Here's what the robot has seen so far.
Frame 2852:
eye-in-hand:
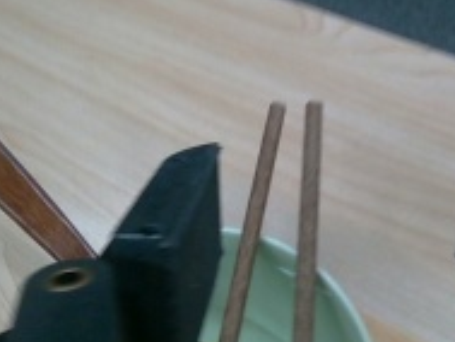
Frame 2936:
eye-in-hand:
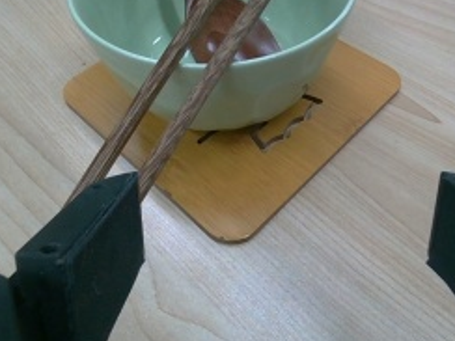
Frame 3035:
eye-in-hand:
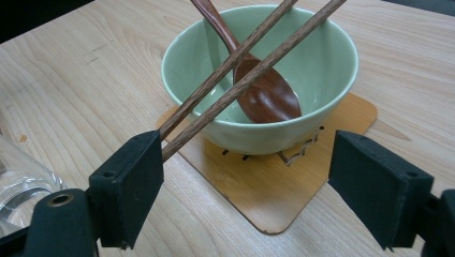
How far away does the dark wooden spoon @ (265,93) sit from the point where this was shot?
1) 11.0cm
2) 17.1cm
2
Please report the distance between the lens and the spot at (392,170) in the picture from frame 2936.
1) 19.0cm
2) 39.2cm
1
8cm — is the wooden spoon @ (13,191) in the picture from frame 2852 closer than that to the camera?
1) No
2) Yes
1
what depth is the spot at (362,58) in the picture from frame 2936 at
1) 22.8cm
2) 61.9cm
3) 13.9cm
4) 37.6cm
1
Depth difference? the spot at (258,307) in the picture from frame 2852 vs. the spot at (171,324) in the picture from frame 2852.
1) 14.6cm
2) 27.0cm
1
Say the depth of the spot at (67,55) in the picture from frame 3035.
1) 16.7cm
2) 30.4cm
2
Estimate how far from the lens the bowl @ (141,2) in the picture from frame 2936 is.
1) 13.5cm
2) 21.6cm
2
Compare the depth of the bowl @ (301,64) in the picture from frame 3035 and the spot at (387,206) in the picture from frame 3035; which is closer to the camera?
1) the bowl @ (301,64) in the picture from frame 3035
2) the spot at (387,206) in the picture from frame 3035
2
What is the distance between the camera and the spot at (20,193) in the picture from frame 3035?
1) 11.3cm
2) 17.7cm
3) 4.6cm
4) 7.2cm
2
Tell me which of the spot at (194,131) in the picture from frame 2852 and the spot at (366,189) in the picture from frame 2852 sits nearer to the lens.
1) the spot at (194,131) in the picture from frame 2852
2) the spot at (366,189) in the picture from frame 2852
2
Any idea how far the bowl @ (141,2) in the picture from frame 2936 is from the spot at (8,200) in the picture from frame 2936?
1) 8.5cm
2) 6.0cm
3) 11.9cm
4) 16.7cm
3
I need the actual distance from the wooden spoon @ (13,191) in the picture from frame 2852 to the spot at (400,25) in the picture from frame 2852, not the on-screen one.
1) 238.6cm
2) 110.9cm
2
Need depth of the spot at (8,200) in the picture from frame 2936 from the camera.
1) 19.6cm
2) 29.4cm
1
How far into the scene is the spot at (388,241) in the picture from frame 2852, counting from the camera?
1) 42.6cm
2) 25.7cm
2
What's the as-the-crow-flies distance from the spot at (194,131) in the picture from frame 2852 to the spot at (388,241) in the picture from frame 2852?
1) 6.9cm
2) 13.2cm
2
